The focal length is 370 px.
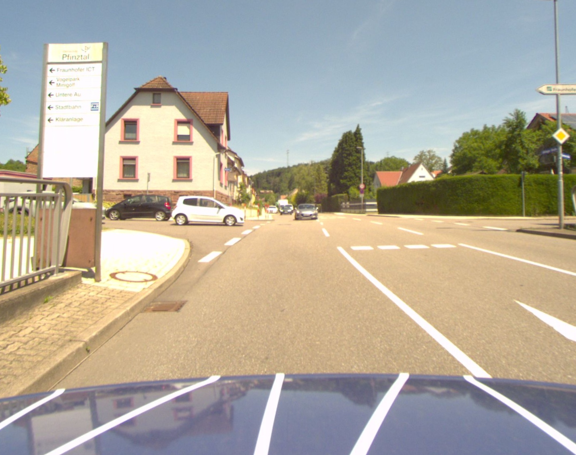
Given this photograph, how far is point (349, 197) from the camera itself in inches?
2340

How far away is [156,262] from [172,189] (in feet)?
64.5

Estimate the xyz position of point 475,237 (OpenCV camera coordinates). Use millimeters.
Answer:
(6839, 315, 13683)

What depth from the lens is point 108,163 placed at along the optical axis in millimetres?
26349

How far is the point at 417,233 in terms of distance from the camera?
50.6ft

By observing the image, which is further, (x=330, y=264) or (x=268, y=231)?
(x=268, y=231)

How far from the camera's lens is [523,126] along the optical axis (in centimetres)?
2788

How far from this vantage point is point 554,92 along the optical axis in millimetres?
12319

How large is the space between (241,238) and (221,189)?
16143 millimetres

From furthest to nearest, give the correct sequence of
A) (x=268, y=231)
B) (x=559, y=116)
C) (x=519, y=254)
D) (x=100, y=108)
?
1. (x=559, y=116)
2. (x=268, y=231)
3. (x=519, y=254)
4. (x=100, y=108)

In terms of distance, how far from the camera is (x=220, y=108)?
2947 cm

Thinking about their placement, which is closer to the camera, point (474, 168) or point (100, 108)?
point (100, 108)

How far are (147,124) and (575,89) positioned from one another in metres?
24.9

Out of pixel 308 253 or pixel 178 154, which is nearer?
pixel 308 253

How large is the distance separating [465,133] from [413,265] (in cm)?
7751

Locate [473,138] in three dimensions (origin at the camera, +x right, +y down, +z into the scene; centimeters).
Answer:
(3611, -1747, 7102)

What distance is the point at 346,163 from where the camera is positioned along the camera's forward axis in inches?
2365

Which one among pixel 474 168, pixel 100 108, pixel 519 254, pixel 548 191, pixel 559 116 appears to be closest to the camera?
pixel 100 108

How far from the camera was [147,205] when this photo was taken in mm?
20980

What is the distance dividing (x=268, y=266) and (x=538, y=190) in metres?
25.2

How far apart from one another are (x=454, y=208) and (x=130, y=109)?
24992 millimetres

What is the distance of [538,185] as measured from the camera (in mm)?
25868

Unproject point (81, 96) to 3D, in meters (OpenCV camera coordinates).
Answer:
(-3.17, -2.01, 5.38)
